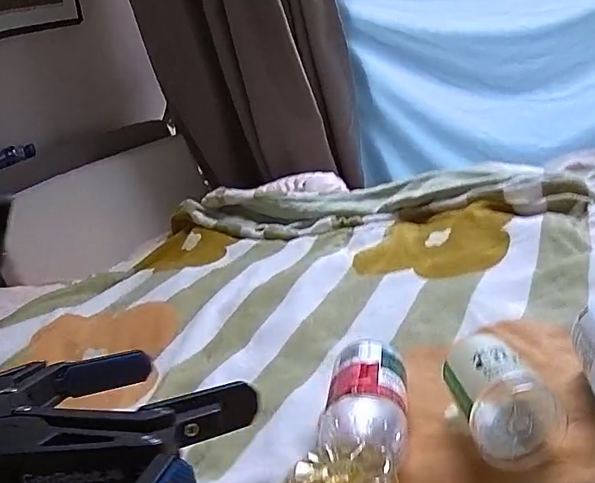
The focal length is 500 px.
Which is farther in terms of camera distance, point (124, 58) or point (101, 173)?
point (124, 58)

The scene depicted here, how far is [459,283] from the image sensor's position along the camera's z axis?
0.575 meters

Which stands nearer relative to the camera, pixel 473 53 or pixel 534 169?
pixel 534 169

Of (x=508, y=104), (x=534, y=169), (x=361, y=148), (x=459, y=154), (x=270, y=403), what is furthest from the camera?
(x=361, y=148)

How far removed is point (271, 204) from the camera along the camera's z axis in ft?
3.359

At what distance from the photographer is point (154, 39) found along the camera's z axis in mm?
1414

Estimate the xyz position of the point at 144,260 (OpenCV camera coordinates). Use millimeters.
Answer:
(-321, 32, 1005)

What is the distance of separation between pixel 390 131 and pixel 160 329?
88.8 centimetres

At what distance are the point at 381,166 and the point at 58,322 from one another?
96.7 centimetres

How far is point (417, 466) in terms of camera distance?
31.4cm

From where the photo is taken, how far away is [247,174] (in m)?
1.459

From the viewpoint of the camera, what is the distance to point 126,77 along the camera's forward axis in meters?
1.431

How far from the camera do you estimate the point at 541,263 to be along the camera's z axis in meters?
0.547

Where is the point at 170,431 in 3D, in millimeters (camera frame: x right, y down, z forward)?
(-44, 60, 153)

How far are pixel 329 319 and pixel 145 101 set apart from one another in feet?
3.778

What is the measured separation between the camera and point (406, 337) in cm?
50.1

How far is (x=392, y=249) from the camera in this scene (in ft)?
2.433

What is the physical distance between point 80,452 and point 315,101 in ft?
3.965

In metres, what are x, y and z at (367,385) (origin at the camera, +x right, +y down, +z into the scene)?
(0.049, 0.103, 0.346)

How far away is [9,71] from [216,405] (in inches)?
52.40

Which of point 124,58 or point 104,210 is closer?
point 104,210

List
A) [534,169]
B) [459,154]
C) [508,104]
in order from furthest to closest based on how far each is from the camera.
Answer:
[459,154]
[508,104]
[534,169]

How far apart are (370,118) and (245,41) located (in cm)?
41.1
